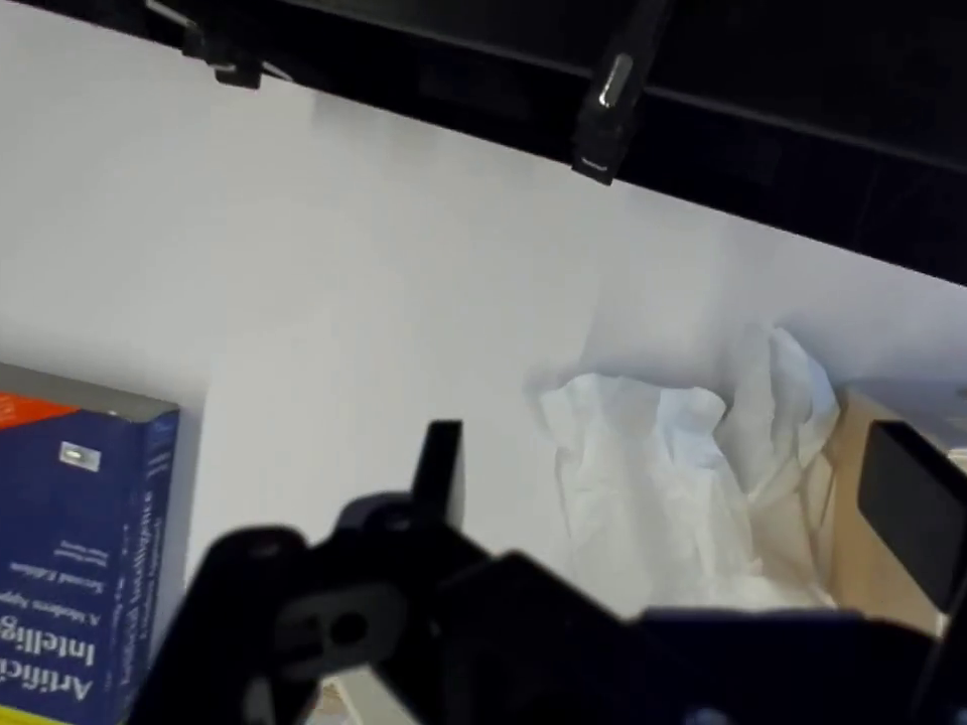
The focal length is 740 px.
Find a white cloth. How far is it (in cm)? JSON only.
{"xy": [693, 481], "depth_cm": 41.4}
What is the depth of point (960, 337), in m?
0.434
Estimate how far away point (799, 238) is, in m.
0.434
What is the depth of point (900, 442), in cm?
14.5
